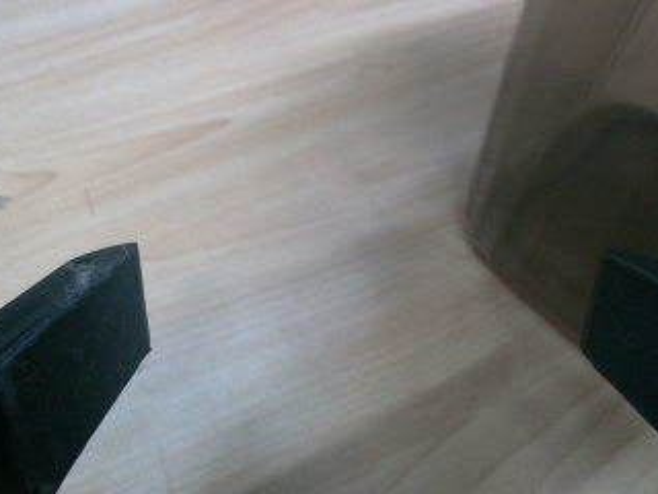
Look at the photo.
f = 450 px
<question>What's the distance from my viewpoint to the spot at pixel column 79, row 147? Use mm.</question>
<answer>From the lens, the spot at pixel column 79, row 147 is about 183 millimeters away.</answer>
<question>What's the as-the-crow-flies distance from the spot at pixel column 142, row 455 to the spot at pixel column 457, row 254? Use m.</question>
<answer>The distance of the spot at pixel column 142, row 455 from the spot at pixel column 457, row 254 is about 0.117 meters.</answer>
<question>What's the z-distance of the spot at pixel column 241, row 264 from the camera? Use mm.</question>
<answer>Along the camera's viewing axis, the spot at pixel column 241, row 264 is 154 millimeters out.</answer>
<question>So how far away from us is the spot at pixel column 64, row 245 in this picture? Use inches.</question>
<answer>The depth of the spot at pixel column 64, row 245 is 6.2 inches.</answer>
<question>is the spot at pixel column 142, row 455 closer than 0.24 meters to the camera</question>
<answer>Yep</answer>
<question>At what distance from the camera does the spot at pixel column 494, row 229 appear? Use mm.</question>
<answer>The spot at pixel column 494, row 229 has a depth from the camera of 148 millimeters.</answer>
